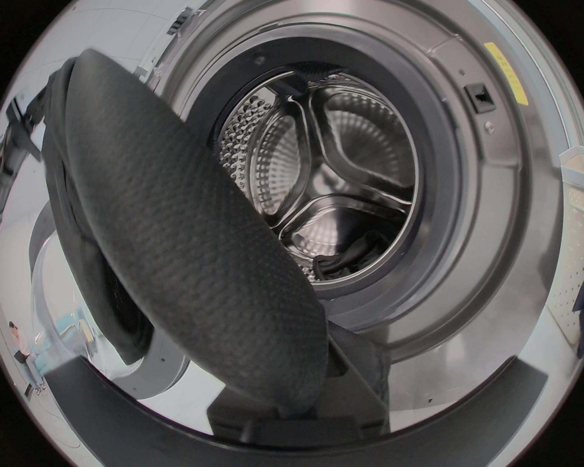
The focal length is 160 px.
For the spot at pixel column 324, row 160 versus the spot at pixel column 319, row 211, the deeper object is the spot at pixel column 319, row 211.
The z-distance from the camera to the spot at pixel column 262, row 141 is 43.7 centimeters.
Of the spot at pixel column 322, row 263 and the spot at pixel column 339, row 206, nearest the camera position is the spot at pixel column 322, row 263.
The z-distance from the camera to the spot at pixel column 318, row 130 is 34.1 centimeters.
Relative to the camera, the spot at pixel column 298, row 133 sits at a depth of 37.4 centimeters.
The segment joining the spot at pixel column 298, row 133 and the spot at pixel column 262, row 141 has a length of 12.4 centimeters.
